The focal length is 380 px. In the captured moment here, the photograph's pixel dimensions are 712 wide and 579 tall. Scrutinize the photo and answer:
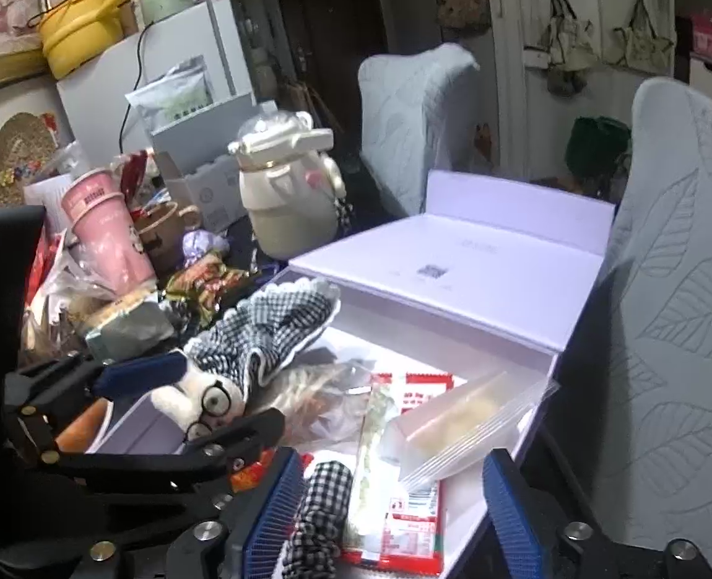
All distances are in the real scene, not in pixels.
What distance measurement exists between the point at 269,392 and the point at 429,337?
0.366ft

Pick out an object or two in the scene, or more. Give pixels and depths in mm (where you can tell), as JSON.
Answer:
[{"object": "clear zip bag", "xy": [457, 420]}, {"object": "black-and-white checked scrunchie", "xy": [317, 538], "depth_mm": 160}]

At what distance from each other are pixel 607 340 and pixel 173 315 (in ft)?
1.584

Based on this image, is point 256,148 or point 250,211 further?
point 250,211

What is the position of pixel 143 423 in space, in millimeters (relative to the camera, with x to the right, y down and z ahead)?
(-153, 87, 228)

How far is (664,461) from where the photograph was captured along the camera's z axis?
26.2cm

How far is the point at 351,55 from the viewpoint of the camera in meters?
3.164

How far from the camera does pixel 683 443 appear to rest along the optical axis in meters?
0.247

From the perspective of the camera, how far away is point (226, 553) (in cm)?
6.5

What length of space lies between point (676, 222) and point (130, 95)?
2.432ft

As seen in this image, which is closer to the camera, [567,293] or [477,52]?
[567,293]

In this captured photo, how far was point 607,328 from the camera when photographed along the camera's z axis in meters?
0.367

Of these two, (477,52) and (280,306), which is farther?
(477,52)

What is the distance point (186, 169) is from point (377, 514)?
56.6 cm

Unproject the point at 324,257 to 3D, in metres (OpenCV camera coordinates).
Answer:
(-0.026, -0.027, 0.317)

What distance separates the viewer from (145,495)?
9.2 centimetres

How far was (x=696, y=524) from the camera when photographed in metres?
0.203

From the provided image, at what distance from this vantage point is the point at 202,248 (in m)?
0.453
